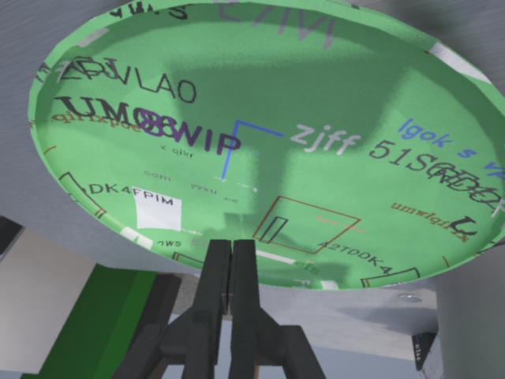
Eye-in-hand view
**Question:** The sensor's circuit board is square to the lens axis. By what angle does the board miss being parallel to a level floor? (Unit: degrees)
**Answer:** 56°

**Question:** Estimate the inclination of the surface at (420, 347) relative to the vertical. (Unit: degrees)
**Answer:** 0°

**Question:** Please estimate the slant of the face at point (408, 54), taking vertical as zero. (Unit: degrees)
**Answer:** 56°

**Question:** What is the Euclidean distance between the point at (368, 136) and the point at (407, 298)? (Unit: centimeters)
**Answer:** 23.2cm

